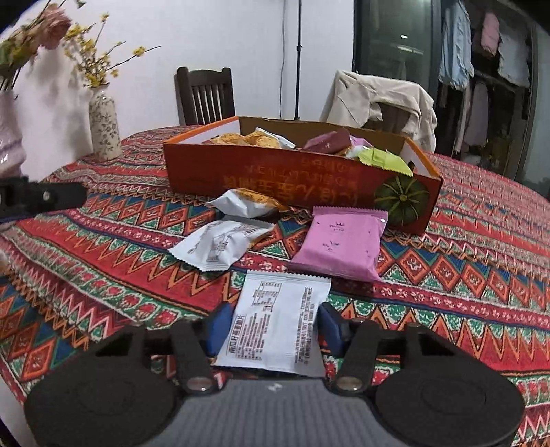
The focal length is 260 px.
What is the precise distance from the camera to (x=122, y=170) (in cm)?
41.7

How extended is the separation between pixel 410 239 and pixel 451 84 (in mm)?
2619

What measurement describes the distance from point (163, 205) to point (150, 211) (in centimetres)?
2.0

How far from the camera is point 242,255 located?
8.68 inches

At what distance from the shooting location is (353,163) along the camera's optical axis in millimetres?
230

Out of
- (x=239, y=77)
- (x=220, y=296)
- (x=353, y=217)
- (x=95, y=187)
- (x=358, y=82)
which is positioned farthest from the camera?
(x=239, y=77)

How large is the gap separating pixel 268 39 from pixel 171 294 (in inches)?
70.93

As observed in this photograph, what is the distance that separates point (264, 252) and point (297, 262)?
39 millimetres

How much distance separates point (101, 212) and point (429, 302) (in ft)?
1.275

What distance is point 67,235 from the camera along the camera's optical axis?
0.781 feet

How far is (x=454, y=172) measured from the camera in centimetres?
47.7

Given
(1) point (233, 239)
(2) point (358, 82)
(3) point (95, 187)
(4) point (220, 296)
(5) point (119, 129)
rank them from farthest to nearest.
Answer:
(2) point (358, 82)
(5) point (119, 129)
(3) point (95, 187)
(1) point (233, 239)
(4) point (220, 296)

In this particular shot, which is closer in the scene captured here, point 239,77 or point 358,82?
point 358,82

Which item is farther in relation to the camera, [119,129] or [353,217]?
[119,129]

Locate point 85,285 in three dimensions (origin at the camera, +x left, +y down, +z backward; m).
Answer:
(0.171, 0.033, -0.181)

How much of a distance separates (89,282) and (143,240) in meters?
0.073

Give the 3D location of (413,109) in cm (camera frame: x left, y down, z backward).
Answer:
(-63.5, -64.1, -92.9)

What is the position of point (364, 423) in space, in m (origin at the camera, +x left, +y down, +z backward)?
(-0.019, 0.036, -0.042)

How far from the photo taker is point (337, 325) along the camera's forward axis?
99 mm

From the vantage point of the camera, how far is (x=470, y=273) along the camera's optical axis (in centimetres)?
20.2

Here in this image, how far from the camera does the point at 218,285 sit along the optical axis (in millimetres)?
193

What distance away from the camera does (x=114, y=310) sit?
0.539ft

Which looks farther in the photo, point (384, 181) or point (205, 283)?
point (384, 181)
